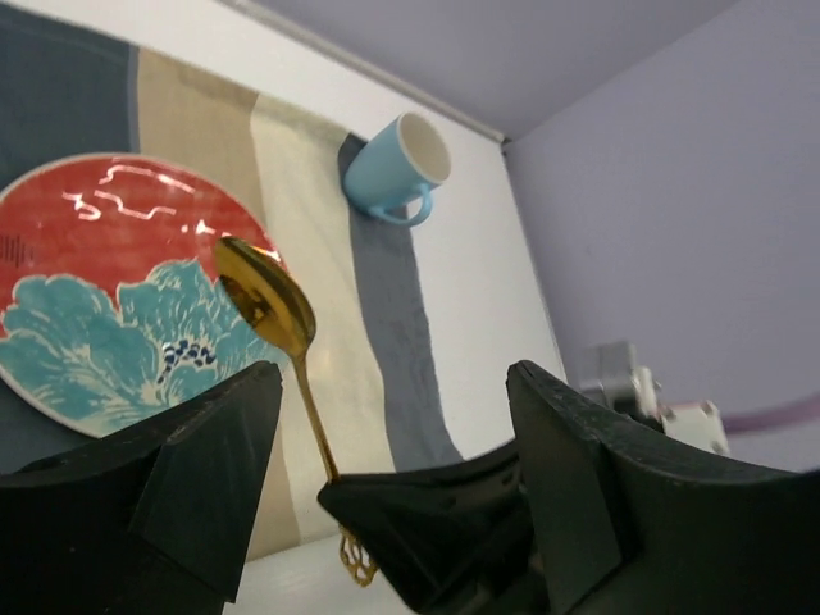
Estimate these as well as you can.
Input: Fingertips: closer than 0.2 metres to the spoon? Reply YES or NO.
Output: YES
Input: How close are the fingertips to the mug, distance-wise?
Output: Roughly 0.382 metres
